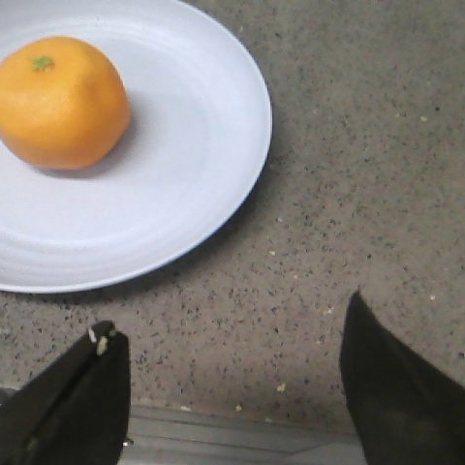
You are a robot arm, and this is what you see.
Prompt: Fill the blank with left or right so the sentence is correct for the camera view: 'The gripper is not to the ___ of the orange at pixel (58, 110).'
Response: Left.

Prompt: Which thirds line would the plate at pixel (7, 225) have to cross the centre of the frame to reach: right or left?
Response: Right.

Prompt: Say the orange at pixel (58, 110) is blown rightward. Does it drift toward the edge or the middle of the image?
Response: The middle.

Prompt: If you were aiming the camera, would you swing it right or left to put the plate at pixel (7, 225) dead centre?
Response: Left.

